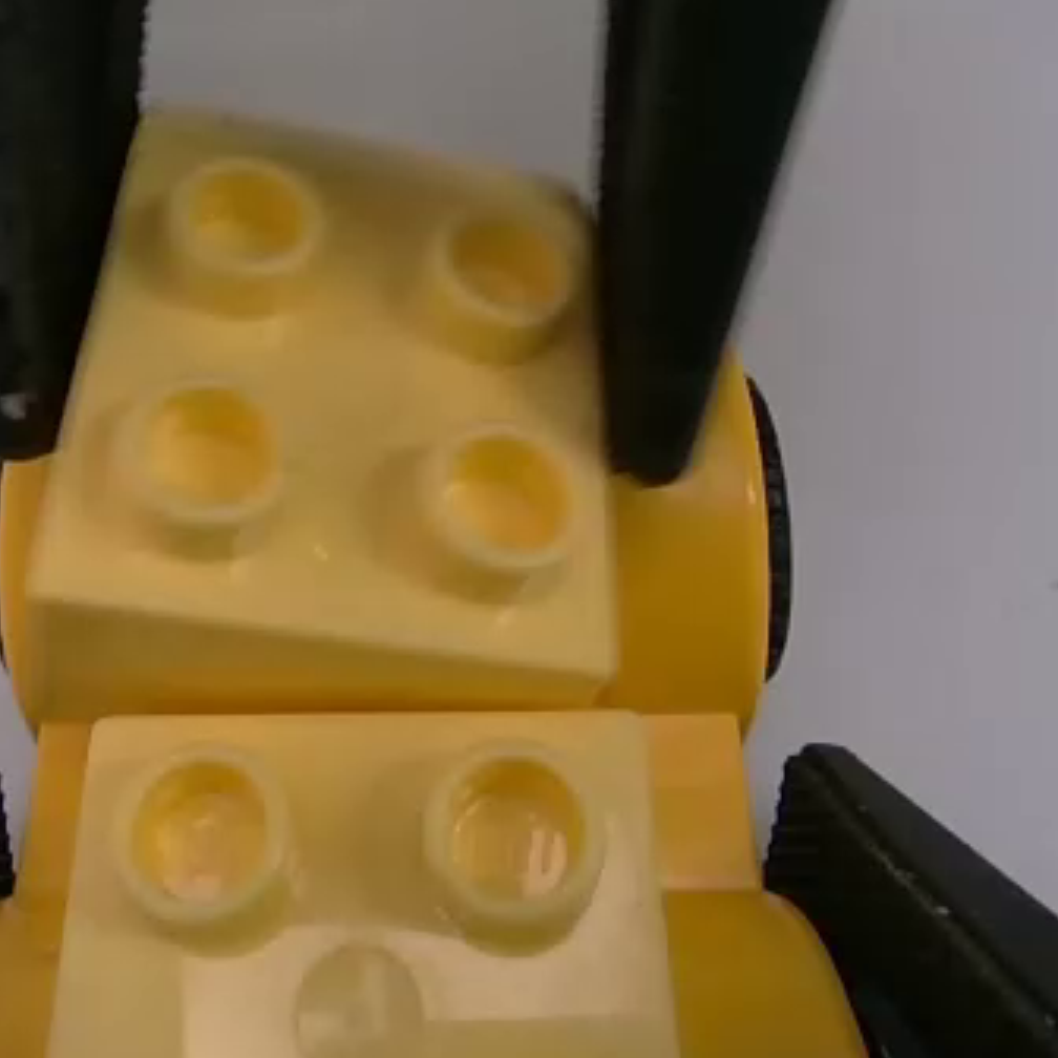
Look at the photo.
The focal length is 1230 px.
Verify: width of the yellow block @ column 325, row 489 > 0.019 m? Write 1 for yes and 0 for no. 1
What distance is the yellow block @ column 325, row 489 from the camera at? ~71 mm
